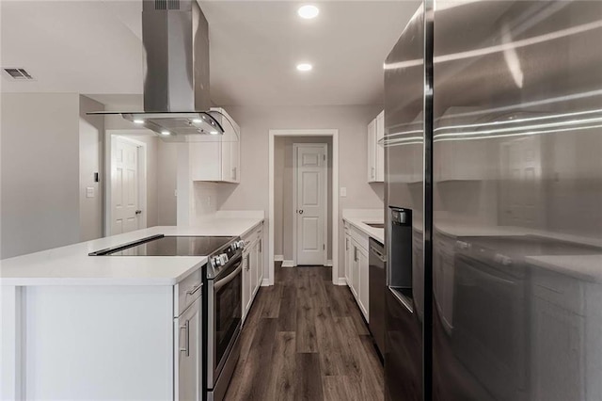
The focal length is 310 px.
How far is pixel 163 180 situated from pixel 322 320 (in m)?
4.43

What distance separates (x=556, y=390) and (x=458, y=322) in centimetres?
30

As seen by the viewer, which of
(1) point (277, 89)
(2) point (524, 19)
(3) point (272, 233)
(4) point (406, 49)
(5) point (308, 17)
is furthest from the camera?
(3) point (272, 233)

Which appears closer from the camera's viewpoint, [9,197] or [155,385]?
[155,385]

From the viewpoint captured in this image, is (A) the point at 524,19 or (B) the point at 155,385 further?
(B) the point at 155,385

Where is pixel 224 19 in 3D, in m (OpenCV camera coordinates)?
(-0.53, -1.25, 2.16)

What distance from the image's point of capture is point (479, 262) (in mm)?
693

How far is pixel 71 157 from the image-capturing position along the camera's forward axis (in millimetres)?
3787

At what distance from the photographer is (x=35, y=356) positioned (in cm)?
124

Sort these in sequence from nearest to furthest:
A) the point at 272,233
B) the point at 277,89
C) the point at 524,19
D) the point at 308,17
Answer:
the point at 524,19 < the point at 308,17 < the point at 277,89 < the point at 272,233

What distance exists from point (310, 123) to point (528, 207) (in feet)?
13.0

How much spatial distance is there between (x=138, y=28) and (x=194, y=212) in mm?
1823

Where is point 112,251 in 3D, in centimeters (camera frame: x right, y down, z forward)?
(-108, 29, 179)

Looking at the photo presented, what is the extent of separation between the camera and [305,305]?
3.59 m

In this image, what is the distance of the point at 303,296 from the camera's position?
3891 mm

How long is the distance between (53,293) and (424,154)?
148cm

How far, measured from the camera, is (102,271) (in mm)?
1314

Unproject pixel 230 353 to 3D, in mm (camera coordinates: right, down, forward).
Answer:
(-459, 1001, 2055)

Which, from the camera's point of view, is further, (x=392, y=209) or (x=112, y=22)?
(x=112, y=22)

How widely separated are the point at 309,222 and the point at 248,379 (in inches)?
141

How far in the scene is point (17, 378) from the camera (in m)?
1.21

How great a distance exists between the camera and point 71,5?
2.14m

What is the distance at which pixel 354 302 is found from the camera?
366 centimetres
